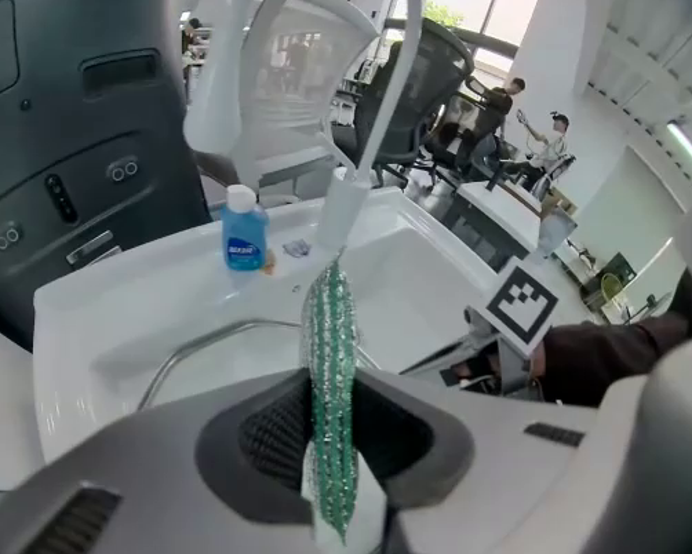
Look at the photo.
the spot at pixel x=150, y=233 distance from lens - 12.6 inches
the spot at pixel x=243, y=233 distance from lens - 8.1 inches
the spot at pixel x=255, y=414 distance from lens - 2.4 inches
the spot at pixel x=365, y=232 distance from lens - 15.1 inches
